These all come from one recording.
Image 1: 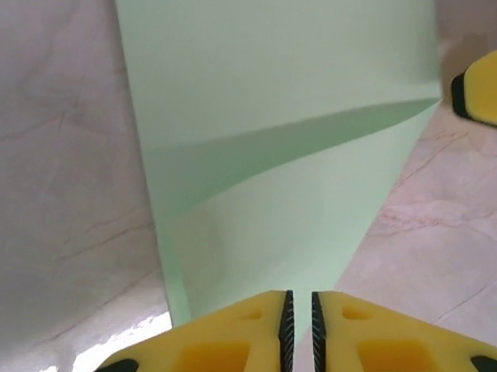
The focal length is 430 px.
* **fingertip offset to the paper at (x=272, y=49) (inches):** left: 0.3, then up: 1.6, then forward: 2.5
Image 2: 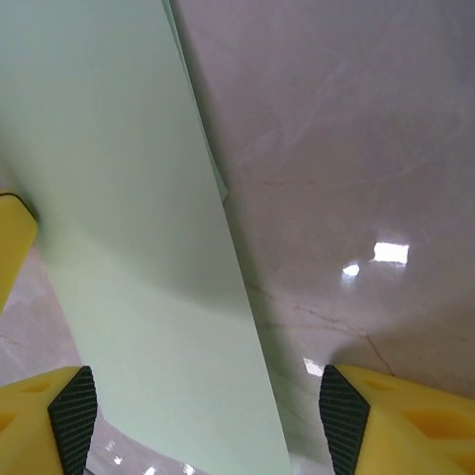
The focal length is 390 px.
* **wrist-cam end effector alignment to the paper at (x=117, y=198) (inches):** left: 1.0, then up: 1.4
